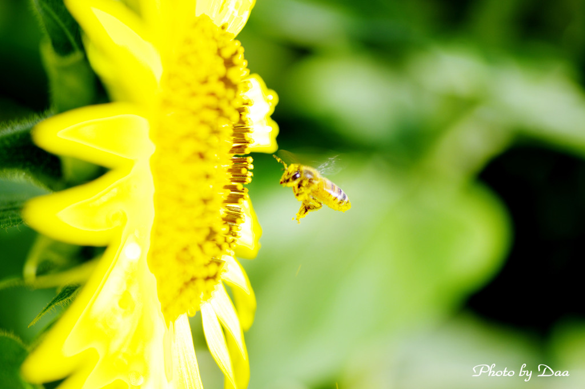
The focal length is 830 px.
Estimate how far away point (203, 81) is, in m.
0.14
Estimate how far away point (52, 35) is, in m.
0.13
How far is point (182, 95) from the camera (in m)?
0.14
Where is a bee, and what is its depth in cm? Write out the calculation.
Pixel: (312, 189)
Edge pixels: (272, 155), (346, 210)
Apparent size = √((346 - 272)² + (210 - 155)²) = 92 px
Actual size ≈ 1.9 cm
Depth = focal length · actual size / apparent size = 830 · 1.9 / 92 = 17.1 cm
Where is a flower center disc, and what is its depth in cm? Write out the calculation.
Pixel: (197, 167)
Edge pixels: (183, 312), (211, 22)
Apparent size = √((211 - 183)² + (312 - 22)²) = 291 px
Actual size ≈ 4.9 cm
Depth = focal length · actual size / apparent size = 830 · 4.9 / 291 = 14.0 cm
